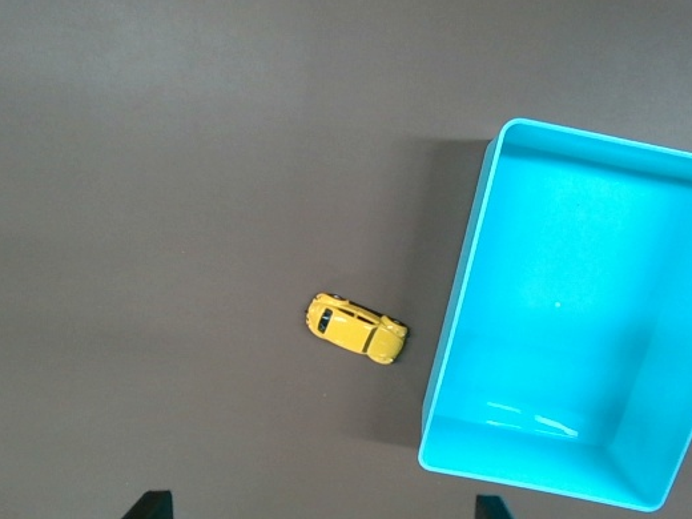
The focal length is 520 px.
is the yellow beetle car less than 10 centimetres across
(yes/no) Yes
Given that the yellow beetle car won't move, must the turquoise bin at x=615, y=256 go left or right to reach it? Left
